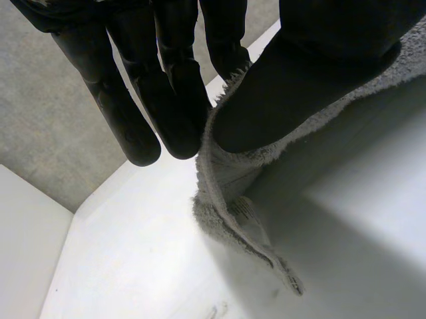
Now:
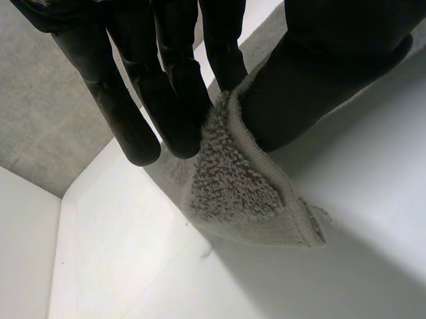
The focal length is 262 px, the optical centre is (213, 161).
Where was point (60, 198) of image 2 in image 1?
[73, 213]
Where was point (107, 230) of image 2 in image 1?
[106, 259]
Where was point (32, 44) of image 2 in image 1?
[62, 57]
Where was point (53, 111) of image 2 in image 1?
[75, 123]
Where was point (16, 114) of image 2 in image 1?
[39, 125]
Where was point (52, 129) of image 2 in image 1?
[72, 141]
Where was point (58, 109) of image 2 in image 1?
[80, 122]
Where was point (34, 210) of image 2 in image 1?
[42, 224]
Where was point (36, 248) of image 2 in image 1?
[34, 268]
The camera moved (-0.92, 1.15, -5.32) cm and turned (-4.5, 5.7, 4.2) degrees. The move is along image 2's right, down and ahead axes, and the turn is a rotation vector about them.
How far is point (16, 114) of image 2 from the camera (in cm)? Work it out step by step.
Same point in image 1: (39, 125)
Lens distortion: small
With the camera's turn undone = (39, 125) rotated by (4.5, -5.7, -4.2) degrees = (-7, 115)
Parallax in x = -7 - 16 = -23 px
Pixels from centre = -7 - 213 = -220 px
Depth = (focal length × move right - pixels from centre × move ahead) / parallax = (262 × (-0.92) - (-220) × (-5.32)) / (-23) = (-241.04 - 1170.4) / (-23) = -1411.44 / (-23) = 61.4 cm
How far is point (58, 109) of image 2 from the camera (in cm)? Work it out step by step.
Same point in image 1: (80, 122)
Lens distortion: small
With the camera's turn undone = (80, 122) rotated by (4.5, -5.7, -4.2) degrees = (40, 109)
Parallax in x = 40 - 58 = -18 px
Pixels from centre = 40 - 213 = -173 px
Depth = (focal length × move right - pixels from centre × move ahead) / parallax = (262 × (-0.92) - (-173) × (-5.32)) / (-18) = (-241.04 - 920.36) / (-18) = -1161.4 / (-18) = 64.5 cm
